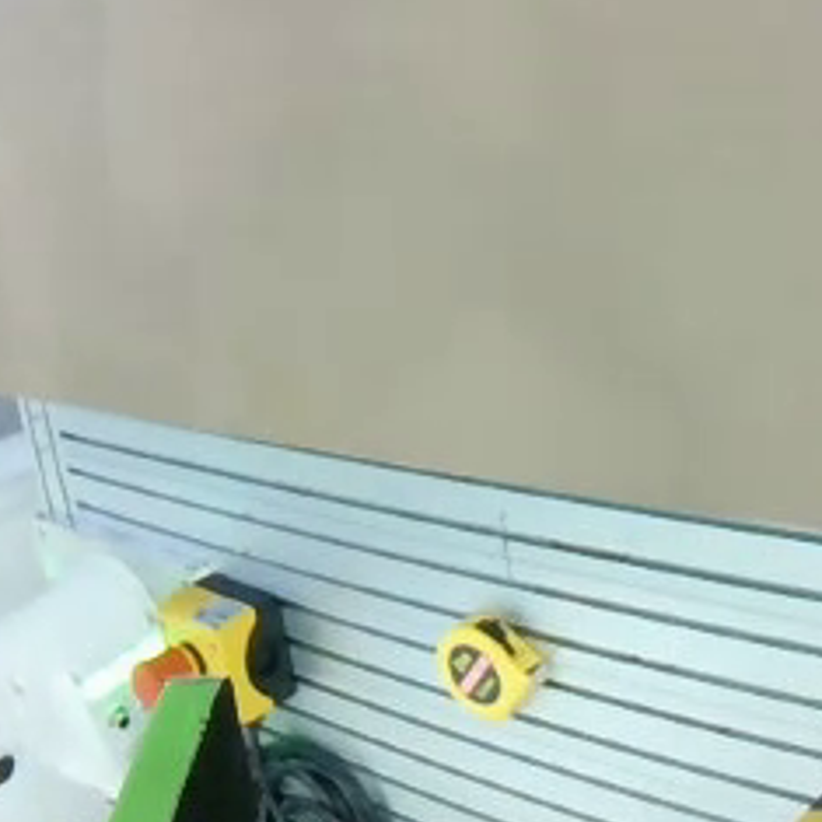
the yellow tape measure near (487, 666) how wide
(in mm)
Roughly 58mm
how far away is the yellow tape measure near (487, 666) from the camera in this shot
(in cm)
Roughly 70.6cm
